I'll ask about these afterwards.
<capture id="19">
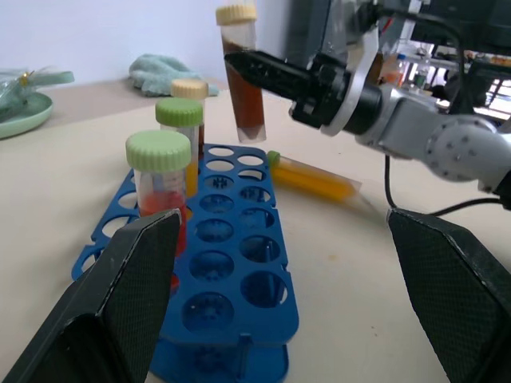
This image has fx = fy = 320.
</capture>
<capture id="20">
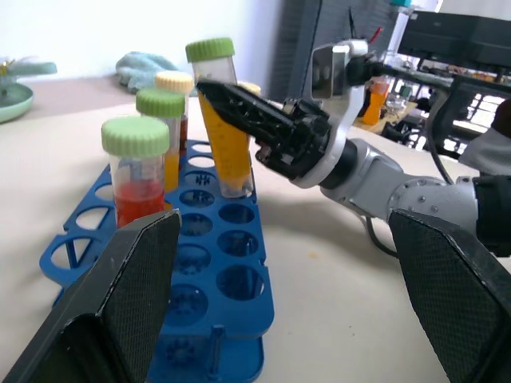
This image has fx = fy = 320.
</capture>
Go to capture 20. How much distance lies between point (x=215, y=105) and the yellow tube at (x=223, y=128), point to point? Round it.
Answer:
distance from point (x=215, y=105) to the yellow tube at (x=223, y=128) is roughly 2cm
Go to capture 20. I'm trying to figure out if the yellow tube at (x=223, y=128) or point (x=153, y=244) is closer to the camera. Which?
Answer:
Checking the yellow tube at (x=223, y=128) against point (x=153, y=244), the one with less depth is point (x=153, y=244).
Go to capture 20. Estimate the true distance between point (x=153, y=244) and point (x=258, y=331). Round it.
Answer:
The direct distance between point (x=153, y=244) and point (x=258, y=331) works out to 9cm.
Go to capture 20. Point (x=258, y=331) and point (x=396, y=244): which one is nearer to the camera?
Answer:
Of point (x=258, y=331) and point (x=396, y=244), the lower depth value goes to point (x=396, y=244).
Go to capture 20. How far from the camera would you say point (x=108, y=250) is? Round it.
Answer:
Relative to the camera, point (x=108, y=250) sits at a depth of 7cm.
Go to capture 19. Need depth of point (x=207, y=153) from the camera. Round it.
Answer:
The distance between the lens and point (x=207, y=153) is 33cm.
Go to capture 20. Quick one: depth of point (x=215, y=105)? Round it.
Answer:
The camera's distance to point (x=215, y=105) comes out to 22cm.
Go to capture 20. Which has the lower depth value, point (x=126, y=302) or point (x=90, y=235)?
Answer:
Of point (x=126, y=302) and point (x=90, y=235), the one in front from the camera's view is point (x=126, y=302).
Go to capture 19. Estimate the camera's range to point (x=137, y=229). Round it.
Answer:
Point (x=137, y=229) has a depth from the camera of 8cm.
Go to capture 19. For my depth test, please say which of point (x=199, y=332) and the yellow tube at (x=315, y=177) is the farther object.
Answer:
Depth comparison of point (x=199, y=332) and the yellow tube at (x=315, y=177): the farther is the yellow tube at (x=315, y=177).
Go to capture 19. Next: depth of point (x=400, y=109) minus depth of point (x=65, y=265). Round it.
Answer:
From the camera, point (x=400, y=109) is more distant than point (x=65, y=265) by 4cm.
